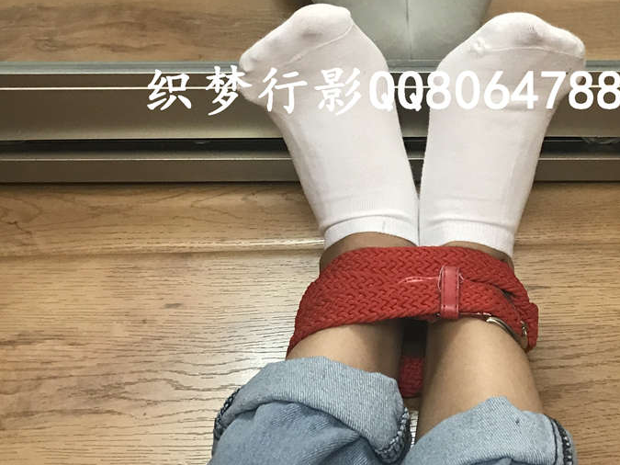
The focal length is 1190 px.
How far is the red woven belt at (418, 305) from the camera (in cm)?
69.0
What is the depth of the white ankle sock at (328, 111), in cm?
74.8
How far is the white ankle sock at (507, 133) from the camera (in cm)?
74.7
